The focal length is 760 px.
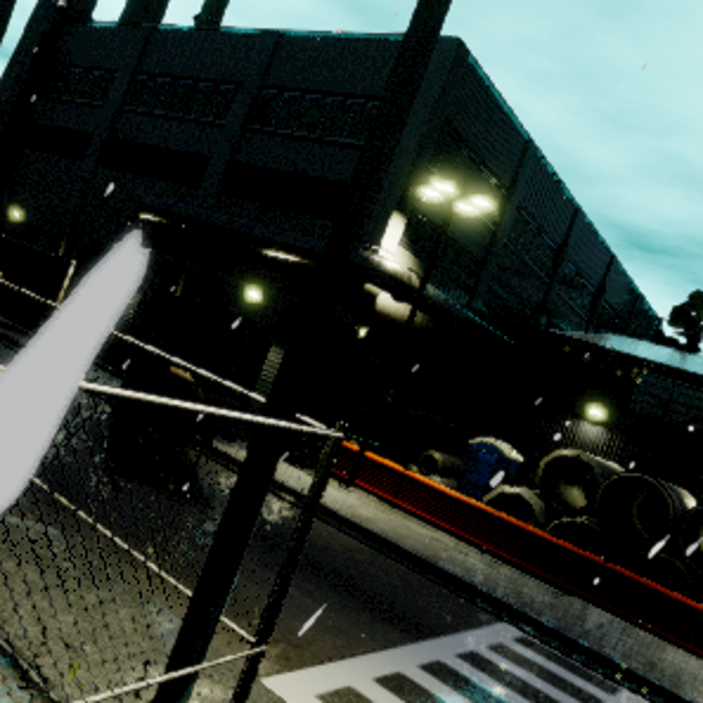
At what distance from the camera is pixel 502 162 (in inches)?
1209

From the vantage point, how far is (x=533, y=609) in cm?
1712

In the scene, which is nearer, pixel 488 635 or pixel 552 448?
pixel 488 635

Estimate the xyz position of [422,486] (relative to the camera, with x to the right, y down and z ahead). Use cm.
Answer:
(200, 391, 2338)

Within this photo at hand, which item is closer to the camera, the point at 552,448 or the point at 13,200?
the point at 552,448

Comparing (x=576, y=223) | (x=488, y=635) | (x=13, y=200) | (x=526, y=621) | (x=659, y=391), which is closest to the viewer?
(x=488, y=635)

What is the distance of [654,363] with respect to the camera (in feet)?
96.3

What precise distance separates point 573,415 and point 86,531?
22.9 m

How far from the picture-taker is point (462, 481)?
28.2 m

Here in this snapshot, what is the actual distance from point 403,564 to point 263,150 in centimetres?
1729

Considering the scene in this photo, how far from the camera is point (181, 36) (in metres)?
32.3

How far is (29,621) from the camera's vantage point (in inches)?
301

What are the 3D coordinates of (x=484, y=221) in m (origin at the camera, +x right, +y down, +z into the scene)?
(5.21, -5.39, 30.87)

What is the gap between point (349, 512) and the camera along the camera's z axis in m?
19.6

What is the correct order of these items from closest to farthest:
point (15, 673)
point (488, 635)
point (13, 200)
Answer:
1. point (15, 673)
2. point (488, 635)
3. point (13, 200)

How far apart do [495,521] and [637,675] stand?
7140mm

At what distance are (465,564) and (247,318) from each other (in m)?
12.6

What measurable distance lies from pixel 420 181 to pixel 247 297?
743 cm

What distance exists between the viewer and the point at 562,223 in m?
37.9

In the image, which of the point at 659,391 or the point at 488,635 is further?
the point at 659,391

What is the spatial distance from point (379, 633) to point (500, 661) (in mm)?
2468

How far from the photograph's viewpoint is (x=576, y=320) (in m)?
43.8

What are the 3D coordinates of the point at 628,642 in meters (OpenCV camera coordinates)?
(5.89, 6.20, 17.70)
